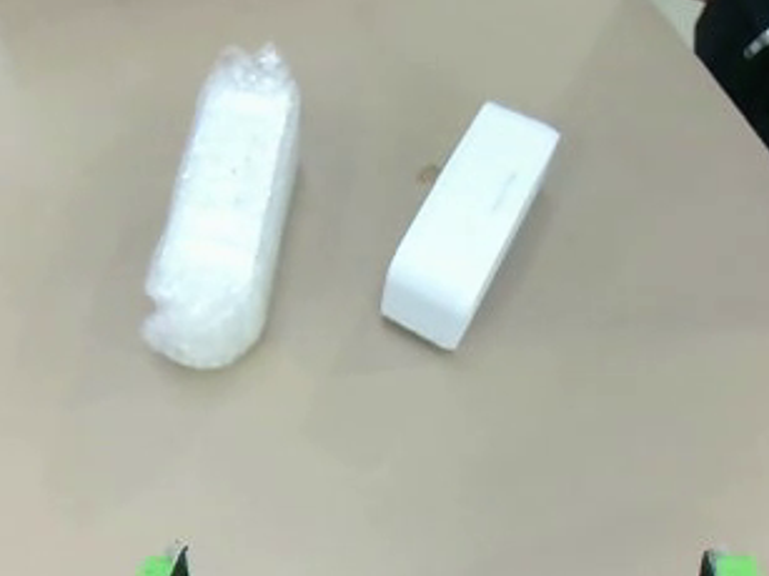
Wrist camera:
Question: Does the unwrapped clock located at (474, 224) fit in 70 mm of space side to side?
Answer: Yes

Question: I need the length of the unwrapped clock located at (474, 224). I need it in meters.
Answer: ~0.138 m

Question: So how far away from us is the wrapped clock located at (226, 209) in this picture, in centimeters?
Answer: ~45.4 cm

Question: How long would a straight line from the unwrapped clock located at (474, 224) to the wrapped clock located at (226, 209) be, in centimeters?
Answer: ~12.8 cm

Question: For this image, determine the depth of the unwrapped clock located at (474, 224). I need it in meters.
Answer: ~0.471 m

